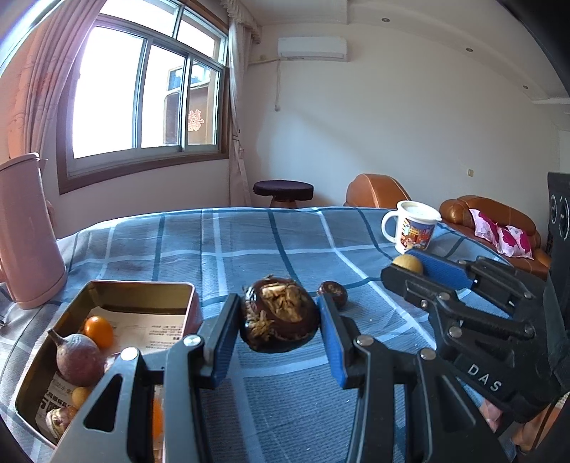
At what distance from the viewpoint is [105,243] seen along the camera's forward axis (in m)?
0.30

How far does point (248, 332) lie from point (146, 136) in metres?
1.64

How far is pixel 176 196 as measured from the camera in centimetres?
153.7

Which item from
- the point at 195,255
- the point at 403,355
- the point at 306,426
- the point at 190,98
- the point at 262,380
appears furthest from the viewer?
the point at 190,98

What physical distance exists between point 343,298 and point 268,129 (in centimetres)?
247.8

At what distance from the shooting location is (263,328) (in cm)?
9.5

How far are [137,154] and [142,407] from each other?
4.993 ft

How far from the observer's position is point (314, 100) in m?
2.04

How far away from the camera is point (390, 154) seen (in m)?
2.07

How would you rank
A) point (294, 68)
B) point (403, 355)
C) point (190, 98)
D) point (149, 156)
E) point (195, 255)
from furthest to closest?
point (294, 68)
point (190, 98)
point (149, 156)
point (195, 255)
point (403, 355)

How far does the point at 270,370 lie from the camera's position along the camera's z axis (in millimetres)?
169

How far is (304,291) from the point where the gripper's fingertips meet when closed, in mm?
26

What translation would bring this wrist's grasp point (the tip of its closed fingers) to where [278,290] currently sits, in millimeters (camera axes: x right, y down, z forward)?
(0, -12, -25)

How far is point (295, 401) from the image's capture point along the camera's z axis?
141mm

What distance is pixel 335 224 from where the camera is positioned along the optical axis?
1.405 ft

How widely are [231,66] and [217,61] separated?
0.524 feet

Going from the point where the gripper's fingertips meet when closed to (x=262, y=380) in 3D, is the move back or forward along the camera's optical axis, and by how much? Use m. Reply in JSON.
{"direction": "forward", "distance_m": 0.028}

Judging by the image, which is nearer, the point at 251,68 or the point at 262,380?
the point at 262,380

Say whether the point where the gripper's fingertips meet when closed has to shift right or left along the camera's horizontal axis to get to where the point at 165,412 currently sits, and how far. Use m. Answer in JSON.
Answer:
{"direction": "left", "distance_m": 0.031}

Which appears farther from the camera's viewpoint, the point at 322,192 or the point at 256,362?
the point at 322,192

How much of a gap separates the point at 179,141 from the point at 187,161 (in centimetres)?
21.1

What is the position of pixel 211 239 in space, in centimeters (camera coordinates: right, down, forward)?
(-11.4, -0.8, 35.6)

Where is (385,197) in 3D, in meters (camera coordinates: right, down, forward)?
(0.661, -0.285, 1.216)

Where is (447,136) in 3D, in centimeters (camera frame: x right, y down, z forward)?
(200.2, -127.4, 175.8)

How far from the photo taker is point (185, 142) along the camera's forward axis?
1562 millimetres

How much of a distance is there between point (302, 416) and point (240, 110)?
2519 millimetres

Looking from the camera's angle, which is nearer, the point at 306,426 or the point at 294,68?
the point at 306,426
